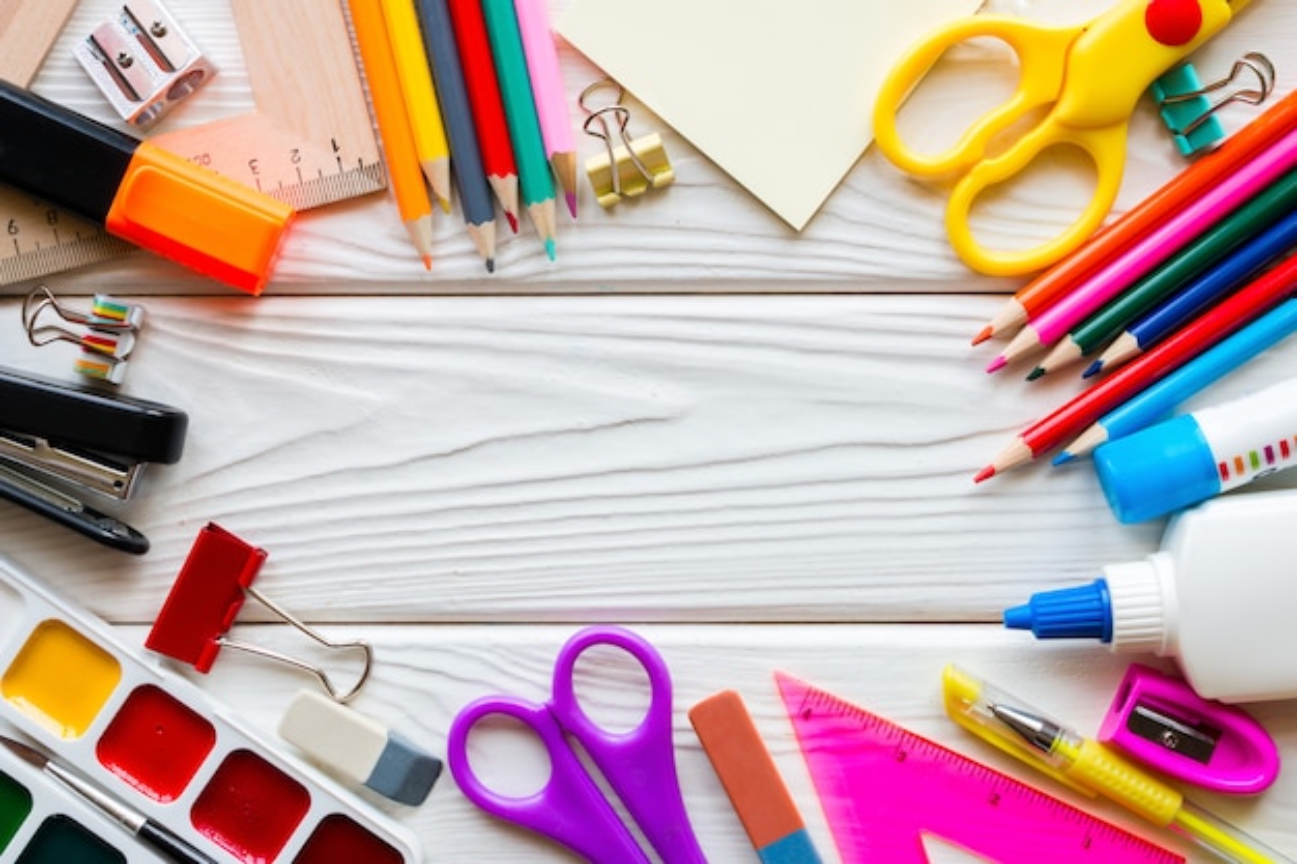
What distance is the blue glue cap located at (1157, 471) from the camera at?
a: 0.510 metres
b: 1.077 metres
a: 0.510 metres
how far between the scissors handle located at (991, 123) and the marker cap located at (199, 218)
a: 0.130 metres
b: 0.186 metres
b: 0.186 metres
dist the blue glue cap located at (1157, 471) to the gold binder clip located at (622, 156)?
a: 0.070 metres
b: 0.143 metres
b: 0.143 metres
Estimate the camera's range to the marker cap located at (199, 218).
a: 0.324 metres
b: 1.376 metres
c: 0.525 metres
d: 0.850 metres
c: 0.525 metres
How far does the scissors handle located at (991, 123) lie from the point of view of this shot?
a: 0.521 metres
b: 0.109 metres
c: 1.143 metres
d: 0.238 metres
a: 0.521 metres
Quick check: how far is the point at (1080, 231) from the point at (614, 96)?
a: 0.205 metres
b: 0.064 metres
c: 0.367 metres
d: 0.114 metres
d: 0.114 metres
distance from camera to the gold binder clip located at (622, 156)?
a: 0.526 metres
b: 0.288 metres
a: 0.526 metres
